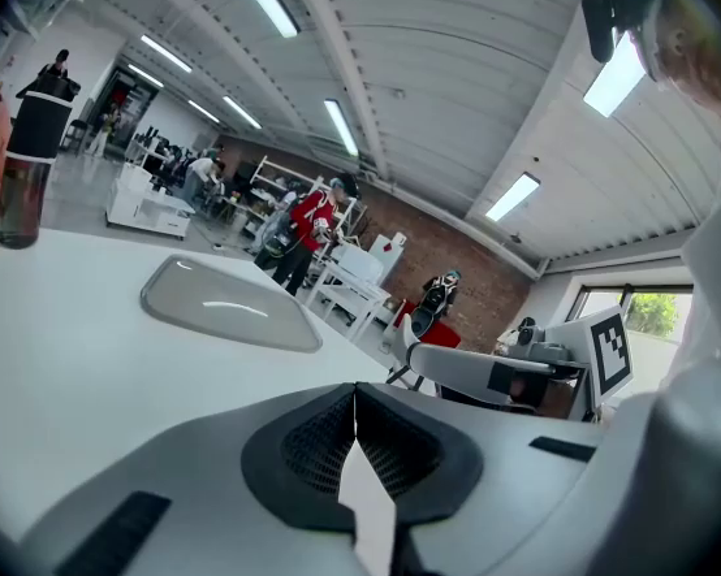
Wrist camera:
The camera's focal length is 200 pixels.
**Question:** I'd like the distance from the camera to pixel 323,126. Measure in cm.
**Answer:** 328.2cm

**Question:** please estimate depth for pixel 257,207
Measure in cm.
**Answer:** 418.7cm

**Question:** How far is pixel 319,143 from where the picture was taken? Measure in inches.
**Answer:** 146.9in

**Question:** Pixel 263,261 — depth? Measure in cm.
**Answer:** 173.2cm

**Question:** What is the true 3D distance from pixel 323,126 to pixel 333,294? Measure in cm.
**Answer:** 369.7cm

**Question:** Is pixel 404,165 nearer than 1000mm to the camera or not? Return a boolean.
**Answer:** false

